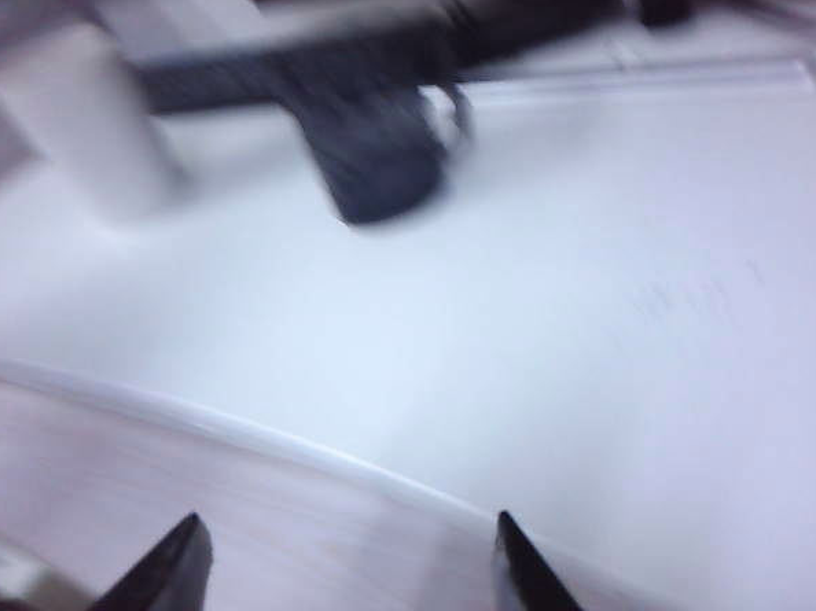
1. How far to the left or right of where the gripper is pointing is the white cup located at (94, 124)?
left by 8.2 inches
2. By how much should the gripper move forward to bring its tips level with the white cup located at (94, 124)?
13.4 inches
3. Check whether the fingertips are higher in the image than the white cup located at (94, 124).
nope
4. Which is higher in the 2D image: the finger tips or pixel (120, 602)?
the finger tips
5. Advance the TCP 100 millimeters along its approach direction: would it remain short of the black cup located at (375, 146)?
yep
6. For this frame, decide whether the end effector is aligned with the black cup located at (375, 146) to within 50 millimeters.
yep
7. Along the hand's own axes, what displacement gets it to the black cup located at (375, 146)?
left by 0.6 inches; down by 1.3 inches; forward by 10.4 inches
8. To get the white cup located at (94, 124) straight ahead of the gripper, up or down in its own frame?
down
